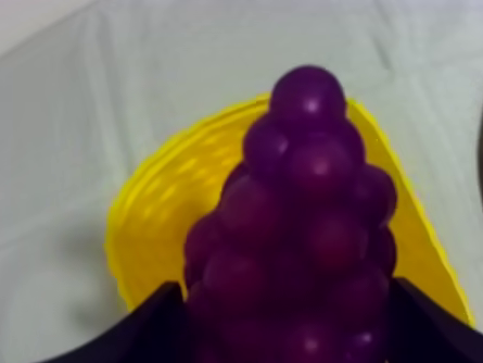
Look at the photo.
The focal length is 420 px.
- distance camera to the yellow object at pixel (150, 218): 303 millimeters
